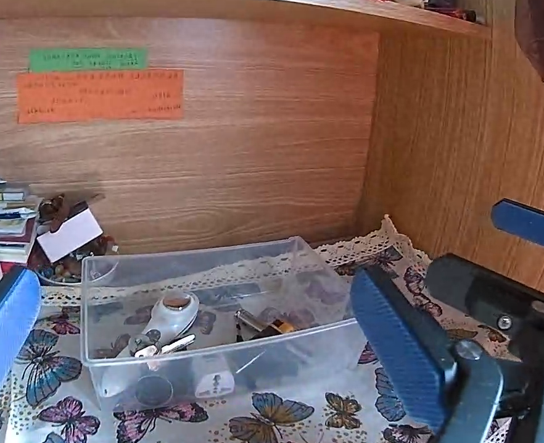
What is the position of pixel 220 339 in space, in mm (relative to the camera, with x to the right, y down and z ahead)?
(-51, 128, 394)

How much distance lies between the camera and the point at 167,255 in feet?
1.327

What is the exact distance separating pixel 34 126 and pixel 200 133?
21.5cm

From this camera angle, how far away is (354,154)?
611 mm

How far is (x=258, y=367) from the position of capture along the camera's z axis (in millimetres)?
315

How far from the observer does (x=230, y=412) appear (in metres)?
0.307

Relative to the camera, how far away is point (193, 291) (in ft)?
1.505

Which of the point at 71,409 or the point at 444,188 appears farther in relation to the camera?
the point at 444,188

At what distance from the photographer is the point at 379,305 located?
0.335 ft

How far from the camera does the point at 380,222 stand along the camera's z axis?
61.1 centimetres

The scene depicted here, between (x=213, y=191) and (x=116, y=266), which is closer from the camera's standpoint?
(x=116, y=266)

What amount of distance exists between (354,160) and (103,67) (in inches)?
16.32

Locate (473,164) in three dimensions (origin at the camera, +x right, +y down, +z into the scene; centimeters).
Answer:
(26.5, -6.2, 43.7)

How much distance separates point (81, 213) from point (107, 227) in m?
0.092

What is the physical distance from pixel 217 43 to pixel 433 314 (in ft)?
1.470

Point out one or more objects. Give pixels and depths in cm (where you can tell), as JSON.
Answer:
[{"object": "clear plastic bin", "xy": [326, 340]}, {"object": "brass band", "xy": [285, 327]}, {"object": "small white box", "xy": [218, 383], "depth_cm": 30.9}]

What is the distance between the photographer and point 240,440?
27.9 cm

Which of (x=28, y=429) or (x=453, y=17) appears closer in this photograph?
(x=28, y=429)
